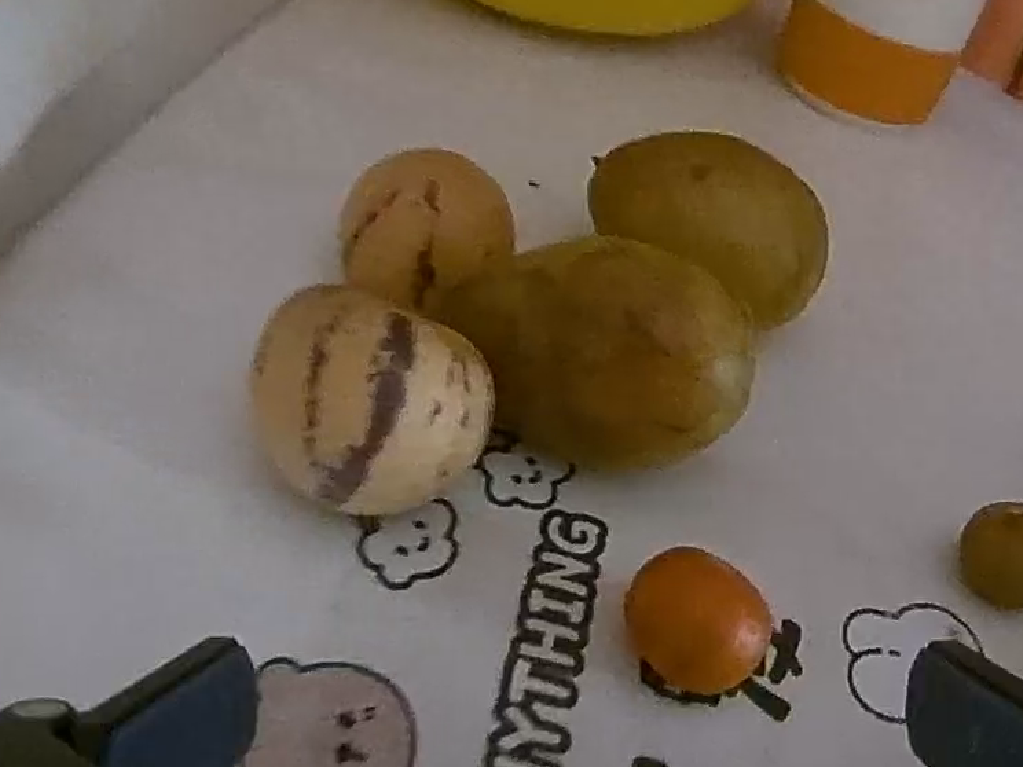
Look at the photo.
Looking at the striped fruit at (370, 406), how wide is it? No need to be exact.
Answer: About 5 centimetres across.
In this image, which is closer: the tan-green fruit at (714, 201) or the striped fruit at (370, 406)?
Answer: The striped fruit, by the look of it.
